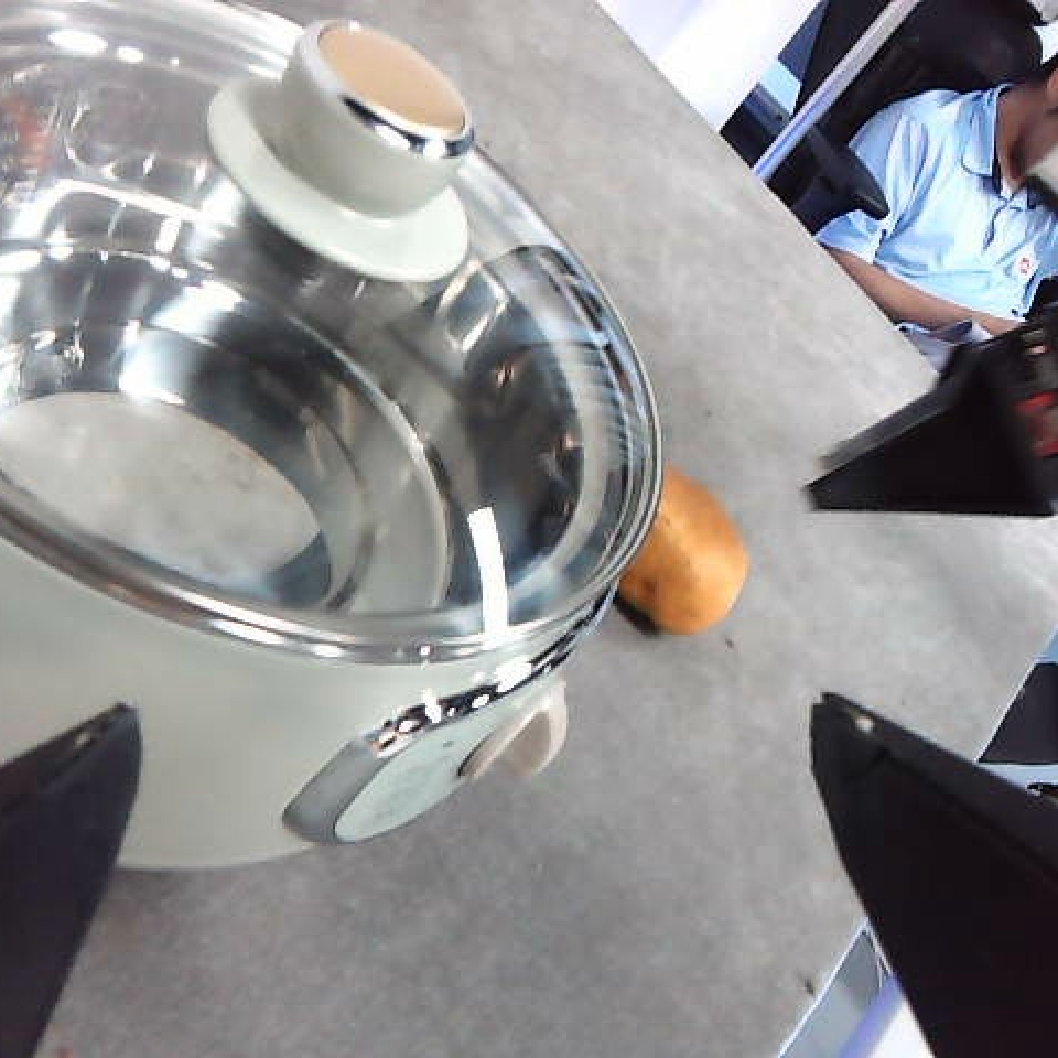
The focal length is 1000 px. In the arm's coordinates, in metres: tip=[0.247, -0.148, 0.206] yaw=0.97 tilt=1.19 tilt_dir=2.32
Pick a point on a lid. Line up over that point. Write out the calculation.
Lid: at (192, 298)
Spot straight below the gripper: below the picture
Gap right in the picture: about -0.050 m
Gap up in the picture: about 0.228 m
Picture right, in the arm's axes = (cos(yaw), sin(yaw)) = (cos(0.97), sin(0.97)) = (0.565, 0.825)
Picture up, in the arm's axes = (-sin(yaw), cos(yaw)) = (-0.825, 0.565)
Move = gap right * picture right + gap up * picture up = -0.050 * (0.565, 0.825) + 0.228 * (-0.825, 0.565) = (-0.216, 0.088) m
New position = tip + move = (0.247, -0.148) + (-0.216, 0.088) = (0.031, -0.060) m
Length of the move = sqrt((-0.216)^2 + 0.088^2) = 0.233 m
Lined up already (within 0.02 m)? 0.233 >= 0.02, so no
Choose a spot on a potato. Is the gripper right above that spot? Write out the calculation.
Potato: at (684, 578)
Spot straight below the gripper: below the picture
Gap right in the picture: about 0.195 m
Gap up in the picture: about 0.235 m
Picture right, in the arm's axes = (cos(yaw), sin(yaw)) = (cos(0.97), sin(0.97)) = (0.565, 0.825)
Picture up, in the arm's axes = (-sin(yaw), cos(yaw)) = (-0.825, 0.565)
Move = gap right * picture right + gap up * picture up = 0.195 * (0.565, 0.825) + 0.235 * (-0.825, 0.565) = (-0.084, 0.294) m
New position = tip + move = (0.247, -0.148) + (-0.084, 0.294) = (0.163, 0.146) m
Length of the move = sqrt((-0.084)^2 + 0.294^2) = 0.306 m
Lined up (within 0.02 m)? 0.306 >= 0.02, so no
